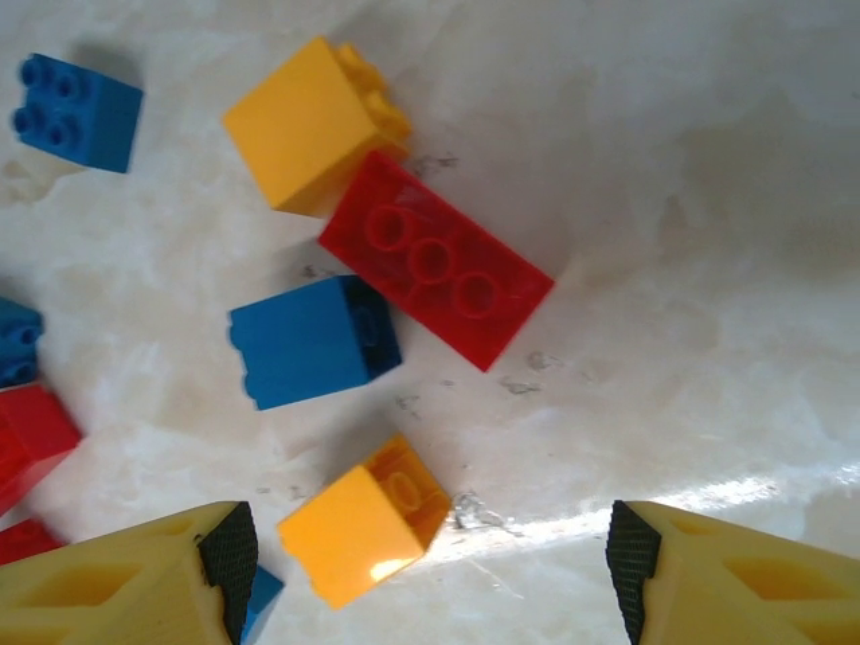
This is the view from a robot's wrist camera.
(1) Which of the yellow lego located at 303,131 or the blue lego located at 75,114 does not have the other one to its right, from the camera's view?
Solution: the yellow lego
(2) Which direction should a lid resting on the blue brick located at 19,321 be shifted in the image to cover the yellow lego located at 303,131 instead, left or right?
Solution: right
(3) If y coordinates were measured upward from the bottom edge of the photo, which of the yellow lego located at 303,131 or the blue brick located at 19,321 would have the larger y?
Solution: the yellow lego
